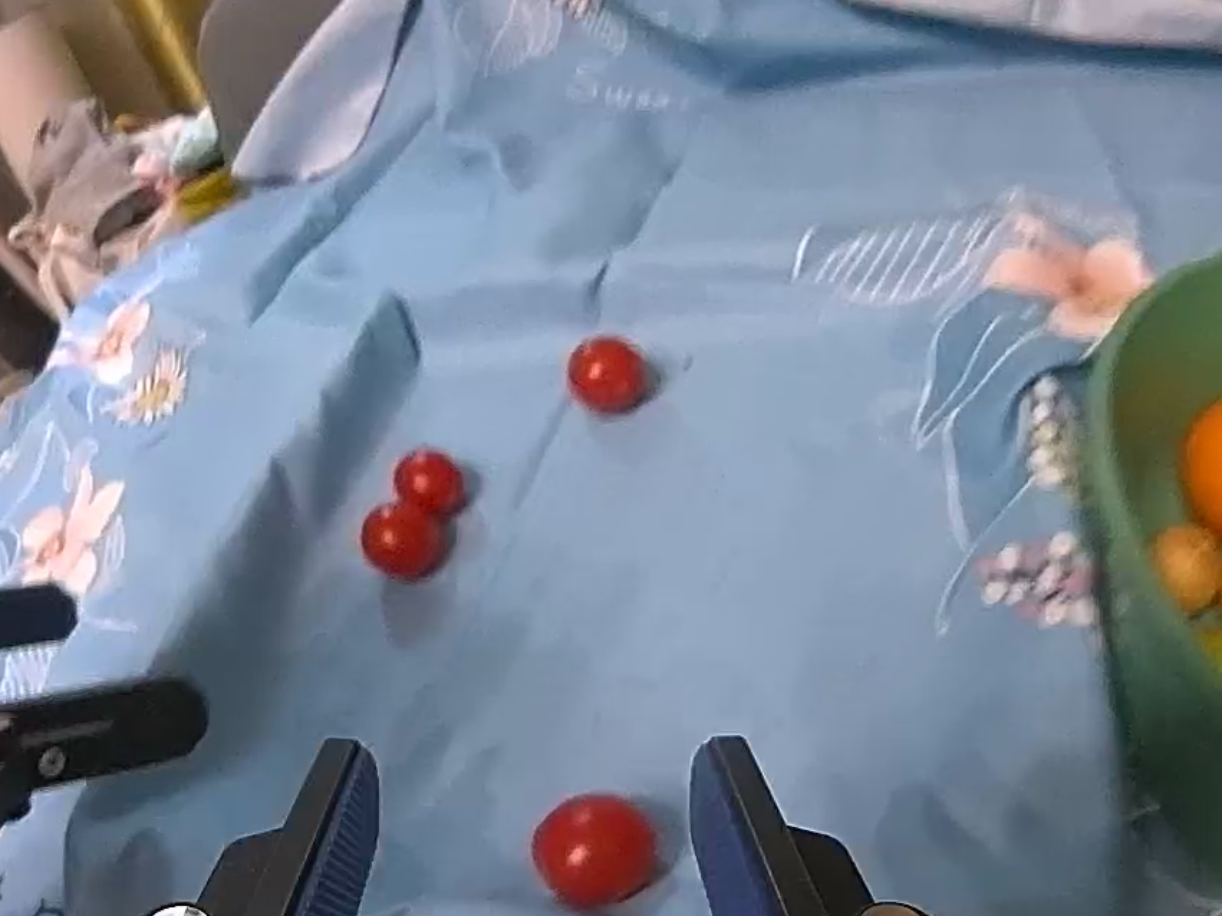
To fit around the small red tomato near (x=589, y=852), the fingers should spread 29mm.
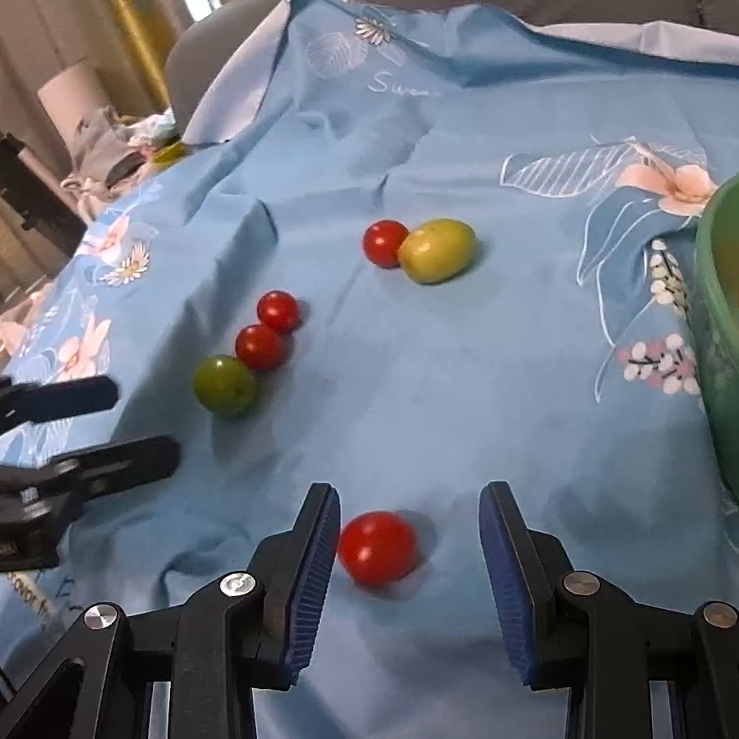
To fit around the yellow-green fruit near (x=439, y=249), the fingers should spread 46mm.
